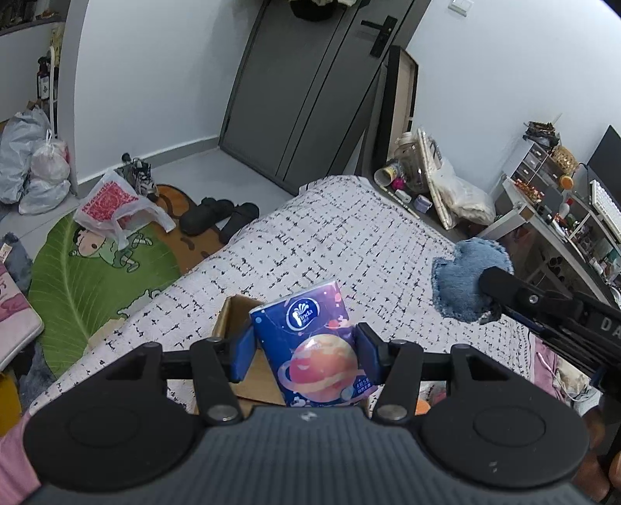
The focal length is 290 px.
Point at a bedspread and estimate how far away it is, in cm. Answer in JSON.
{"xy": [339, 230], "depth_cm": 57.0}
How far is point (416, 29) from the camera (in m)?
0.82
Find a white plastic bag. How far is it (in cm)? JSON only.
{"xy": [113, 211], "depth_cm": 82.5}
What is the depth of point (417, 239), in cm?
66.9
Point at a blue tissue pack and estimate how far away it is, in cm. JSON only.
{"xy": [305, 332], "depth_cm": 13.4}
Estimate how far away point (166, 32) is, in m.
0.77
